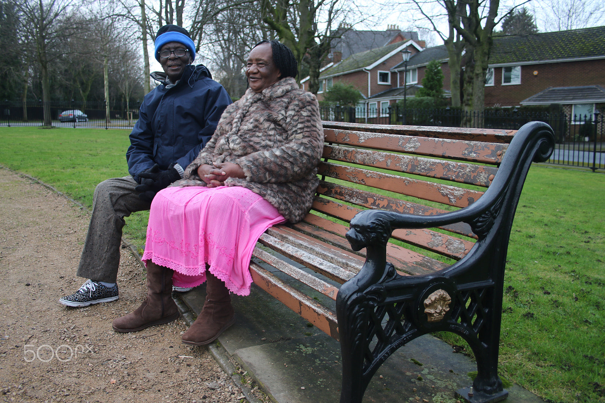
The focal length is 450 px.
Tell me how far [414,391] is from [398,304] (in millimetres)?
660

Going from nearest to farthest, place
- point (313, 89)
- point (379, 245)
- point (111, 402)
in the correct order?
point (379, 245) < point (111, 402) < point (313, 89)

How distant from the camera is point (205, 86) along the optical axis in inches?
133

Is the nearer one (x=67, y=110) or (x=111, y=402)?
(x=111, y=402)

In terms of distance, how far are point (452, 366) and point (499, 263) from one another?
693mm

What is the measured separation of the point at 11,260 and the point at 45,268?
0.46 metres

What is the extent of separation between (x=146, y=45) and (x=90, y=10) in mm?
2666

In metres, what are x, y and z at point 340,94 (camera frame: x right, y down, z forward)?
(2.88, -8.13, 34.06)

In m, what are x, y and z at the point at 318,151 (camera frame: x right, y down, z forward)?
(0.10, -0.30, 2.72)

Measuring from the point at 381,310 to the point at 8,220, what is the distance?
5394 mm

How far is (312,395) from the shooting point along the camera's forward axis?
6.56 feet

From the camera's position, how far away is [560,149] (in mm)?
19562

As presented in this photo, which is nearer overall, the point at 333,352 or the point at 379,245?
the point at 379,245

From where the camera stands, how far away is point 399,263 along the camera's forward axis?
206 centimetres

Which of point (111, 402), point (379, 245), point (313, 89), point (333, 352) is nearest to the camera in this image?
point (379, 245)

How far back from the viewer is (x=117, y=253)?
311cm

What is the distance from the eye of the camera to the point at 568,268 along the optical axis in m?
3.75

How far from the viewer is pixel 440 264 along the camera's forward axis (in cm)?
212

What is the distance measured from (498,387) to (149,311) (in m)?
1.99

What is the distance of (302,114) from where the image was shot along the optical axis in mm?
2736

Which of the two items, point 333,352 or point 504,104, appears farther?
point 504,104

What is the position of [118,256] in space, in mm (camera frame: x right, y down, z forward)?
(-1278, 386, 3125)

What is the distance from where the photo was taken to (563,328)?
2631 mm
